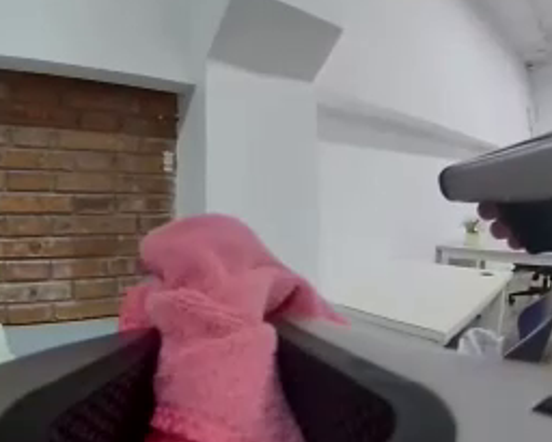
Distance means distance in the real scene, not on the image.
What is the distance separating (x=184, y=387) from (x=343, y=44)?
138.0cm

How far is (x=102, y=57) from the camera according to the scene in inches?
24.57

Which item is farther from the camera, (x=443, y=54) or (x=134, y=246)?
(x=443, y=54)

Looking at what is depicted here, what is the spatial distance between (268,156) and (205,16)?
1.395 ft

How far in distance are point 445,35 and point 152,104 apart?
2086mm

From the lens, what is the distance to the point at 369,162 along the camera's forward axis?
157.7 centimetres

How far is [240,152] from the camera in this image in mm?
849

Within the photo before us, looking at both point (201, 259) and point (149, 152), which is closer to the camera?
point (201, 259)

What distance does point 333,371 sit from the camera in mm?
74

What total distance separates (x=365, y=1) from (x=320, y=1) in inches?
28.27

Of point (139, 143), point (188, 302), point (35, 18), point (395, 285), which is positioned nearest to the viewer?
point (188, 302)

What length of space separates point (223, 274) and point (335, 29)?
97.8cm

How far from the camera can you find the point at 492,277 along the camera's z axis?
1.27m

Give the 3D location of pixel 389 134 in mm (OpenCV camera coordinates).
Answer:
(611, -440, 1698)

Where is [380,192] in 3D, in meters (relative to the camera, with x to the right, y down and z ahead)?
(0.524, -0.131, 1.646)

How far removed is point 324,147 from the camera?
135.4 centimetres

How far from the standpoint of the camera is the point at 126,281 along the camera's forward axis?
33.47 inches

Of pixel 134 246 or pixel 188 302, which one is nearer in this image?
pixel 188 302

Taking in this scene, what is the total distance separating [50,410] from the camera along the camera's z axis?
0.05 m

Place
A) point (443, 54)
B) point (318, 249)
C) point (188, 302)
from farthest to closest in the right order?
point (443, 54) → point (318, 249) → point (188, 302)

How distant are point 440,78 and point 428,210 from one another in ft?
2.62

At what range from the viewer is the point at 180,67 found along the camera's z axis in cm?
76.3

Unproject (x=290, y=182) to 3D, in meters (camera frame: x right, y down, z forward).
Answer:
(0.043, -0.114, 0.970)
